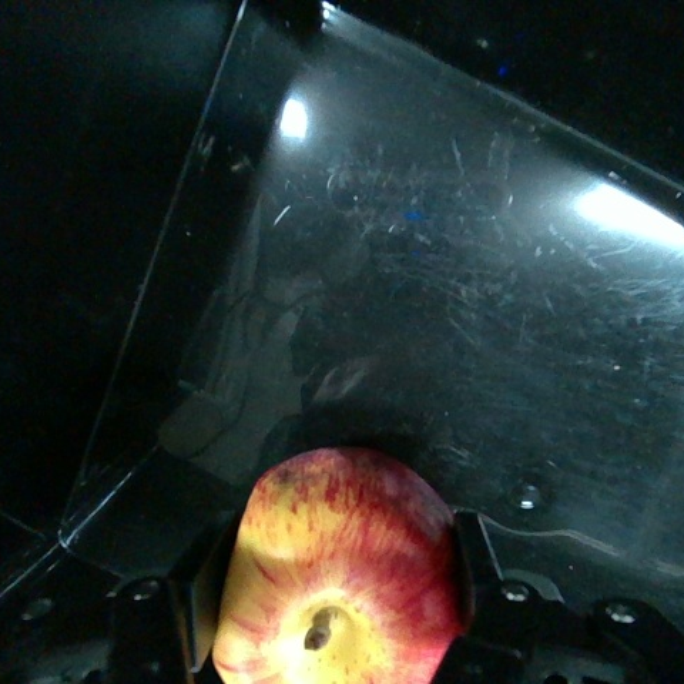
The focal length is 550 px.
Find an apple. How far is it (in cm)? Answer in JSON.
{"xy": [341, 592], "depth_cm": 12.6}
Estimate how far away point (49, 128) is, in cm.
11.8
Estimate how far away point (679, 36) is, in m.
0.144
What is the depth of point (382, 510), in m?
0.135
